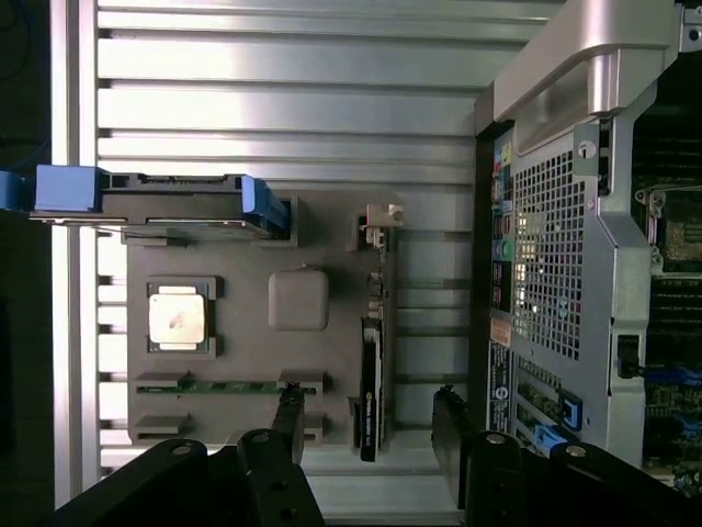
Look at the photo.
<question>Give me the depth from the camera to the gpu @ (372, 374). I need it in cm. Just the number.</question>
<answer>27.9</answer>
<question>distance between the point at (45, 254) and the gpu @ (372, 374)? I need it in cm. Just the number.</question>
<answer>127.2</answer>
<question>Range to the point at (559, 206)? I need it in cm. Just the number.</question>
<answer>24.0</answer>
